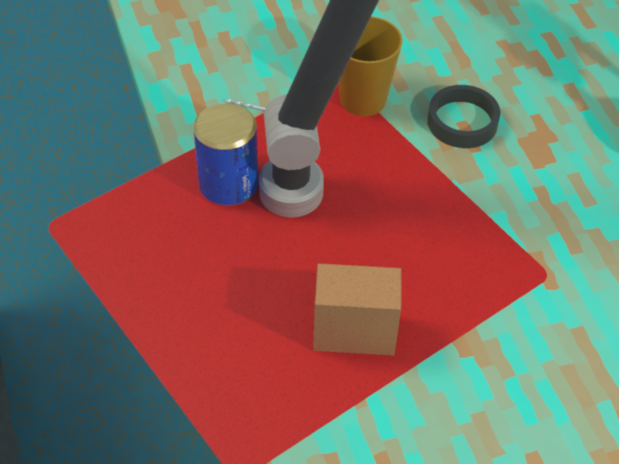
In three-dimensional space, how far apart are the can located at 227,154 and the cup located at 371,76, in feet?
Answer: 0.7 feet
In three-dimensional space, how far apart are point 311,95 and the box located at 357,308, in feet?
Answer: 0.8 feet
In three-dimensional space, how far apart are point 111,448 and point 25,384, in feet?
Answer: 0.7 feet
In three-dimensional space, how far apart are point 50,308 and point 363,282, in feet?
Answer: 3.8 feet
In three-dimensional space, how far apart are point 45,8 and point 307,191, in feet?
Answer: 5.3 feet
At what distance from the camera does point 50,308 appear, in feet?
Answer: 7.1 feet
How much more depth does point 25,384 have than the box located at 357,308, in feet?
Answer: 3.0 feet
